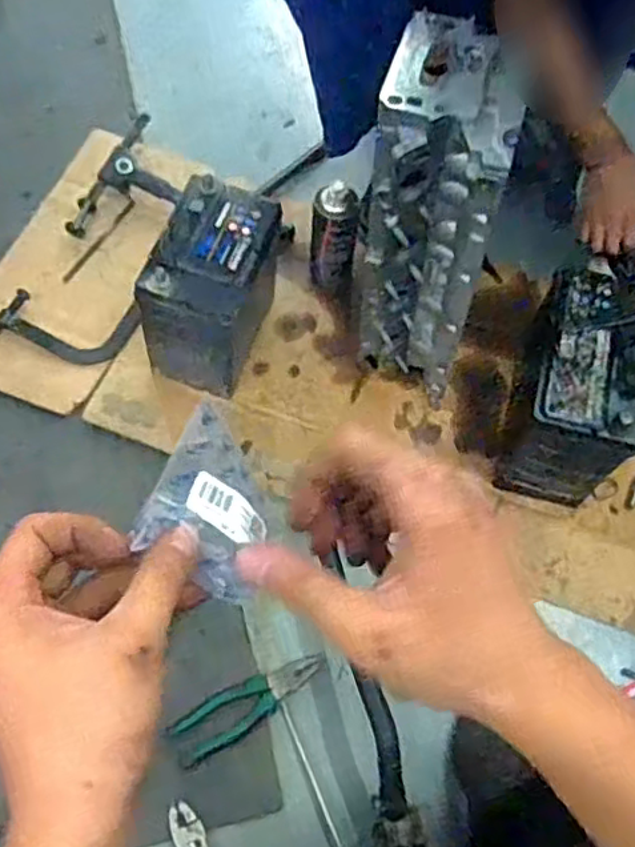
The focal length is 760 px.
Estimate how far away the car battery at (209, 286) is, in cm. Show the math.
Opposite edges: (247, 190), (165, 378)
Actual size across the view ≈ 27.3 cm
Size in the image = √((247 − 165)² + (378 − 190)²) = 205 px
Distance from the camera = focal length × actual size / size in the image = 760 × 27.3 / 205 = 101.2 cm
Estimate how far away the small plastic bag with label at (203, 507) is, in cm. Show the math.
Opposite edges: (214, 406), (135, 552)
Actual size across the view ≈ 7.9 cm
Size in the image = √((214 − 135)² + (552 − 406)²) = 166 px
Distance from the camera = focal length × actual size / size in the image = 760 × 7.9 / 166 = 36.2 cm
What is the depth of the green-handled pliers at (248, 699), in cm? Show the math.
Opposite edges: (177, 754), (322, 657)
Actual size across the view ≈ 20.5 cm
Size in the image = √((322 − 177)² + (754 − 657)²) = 174 px
Distance from the camera = focal length × actual size / size in the image = 760 × 20.5 / 174 = 89.5 cm
